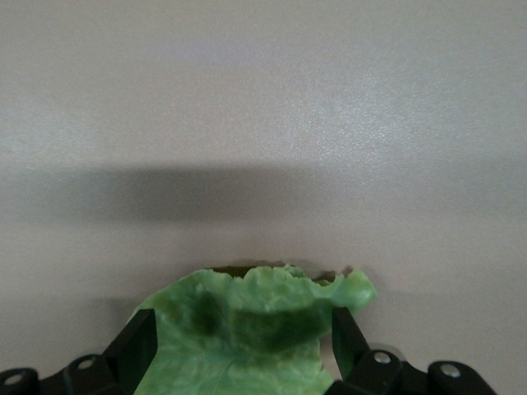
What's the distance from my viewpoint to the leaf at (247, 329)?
about 14.3 cm

